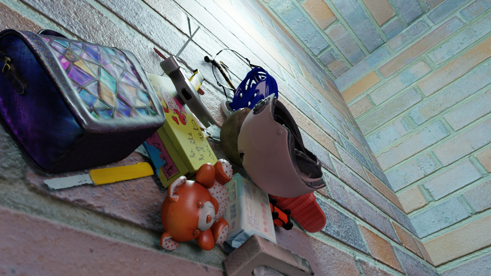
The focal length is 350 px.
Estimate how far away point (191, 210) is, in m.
0.577
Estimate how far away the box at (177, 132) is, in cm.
70.2
